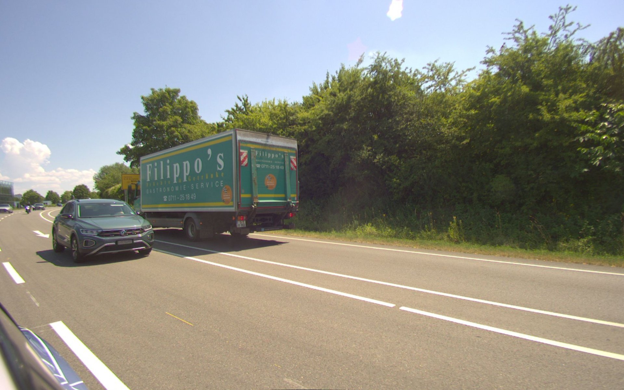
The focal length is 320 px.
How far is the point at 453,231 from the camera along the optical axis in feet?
36.7

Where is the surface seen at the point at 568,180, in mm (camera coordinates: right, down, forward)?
(8916, -456, 11073)

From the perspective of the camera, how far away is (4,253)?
32.9ft

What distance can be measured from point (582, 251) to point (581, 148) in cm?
409

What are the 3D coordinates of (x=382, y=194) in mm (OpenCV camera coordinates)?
(3786, 50, 16413)

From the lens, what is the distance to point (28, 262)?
842cm

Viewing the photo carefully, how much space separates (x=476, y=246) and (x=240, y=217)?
7430 millimetres

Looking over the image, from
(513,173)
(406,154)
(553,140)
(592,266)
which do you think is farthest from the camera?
(406,154)

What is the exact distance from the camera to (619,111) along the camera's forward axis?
32.1 ft

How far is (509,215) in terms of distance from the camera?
37.5 feet

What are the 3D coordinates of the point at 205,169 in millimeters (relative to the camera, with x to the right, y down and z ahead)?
(-3368, -780, 10727)

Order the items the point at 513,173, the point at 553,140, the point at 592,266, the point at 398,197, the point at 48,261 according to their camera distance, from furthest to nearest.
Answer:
1. the point at 398,197
2. the point at 513,173
3. the point at 553,140
4. the point at 48,261
5. the point at 592,266

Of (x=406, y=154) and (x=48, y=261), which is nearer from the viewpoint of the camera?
(x=48, y=261)

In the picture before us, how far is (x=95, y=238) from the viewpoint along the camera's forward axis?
9.05 meters

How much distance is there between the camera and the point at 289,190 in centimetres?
951

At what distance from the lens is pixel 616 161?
9.79 meters

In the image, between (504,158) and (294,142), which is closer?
(294,142)

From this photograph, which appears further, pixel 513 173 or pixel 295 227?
pixel 513 173

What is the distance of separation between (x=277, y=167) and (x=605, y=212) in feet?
33.3

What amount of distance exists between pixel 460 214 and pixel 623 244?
456 cm

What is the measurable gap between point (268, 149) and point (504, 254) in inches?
261

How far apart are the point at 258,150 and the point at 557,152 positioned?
12223 mm

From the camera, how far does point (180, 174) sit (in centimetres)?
1195
